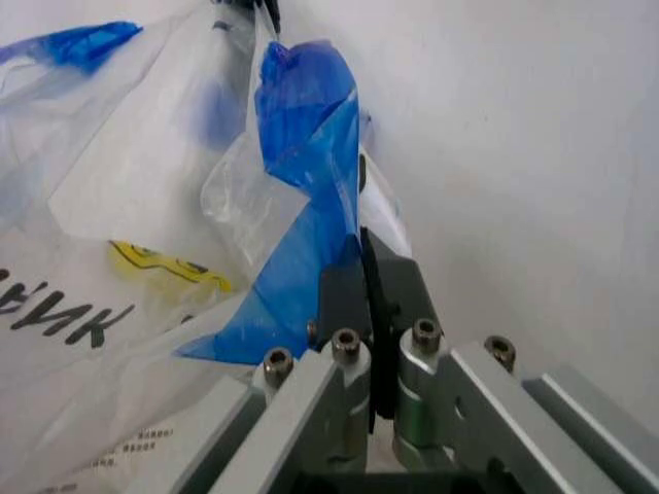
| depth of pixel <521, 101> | 38.7 cm |
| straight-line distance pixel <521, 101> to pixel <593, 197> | 12.2 cm |
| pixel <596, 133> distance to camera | 37.9 cm |
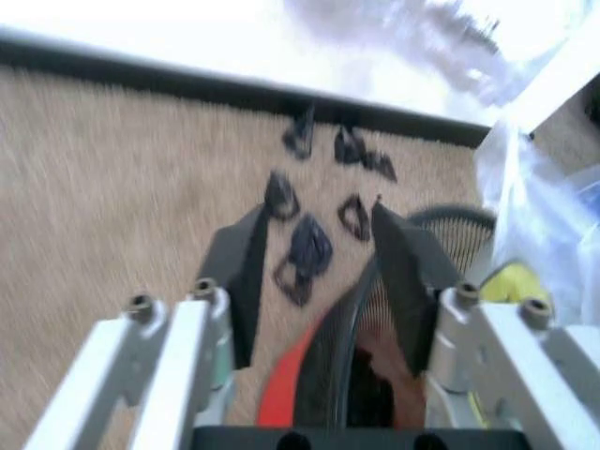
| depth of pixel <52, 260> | 29.9 cm |
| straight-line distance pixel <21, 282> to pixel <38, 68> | 18.3 cm |
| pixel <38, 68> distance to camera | 34.1 cm |
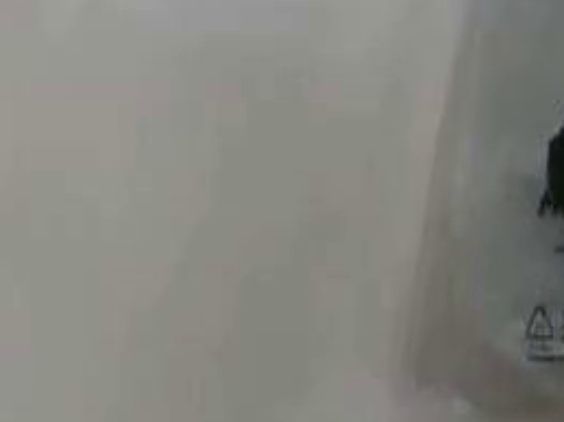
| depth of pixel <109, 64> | 51.4 cm |
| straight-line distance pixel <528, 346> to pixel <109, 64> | 35.6 cm |
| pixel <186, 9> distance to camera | 50.3 cm |
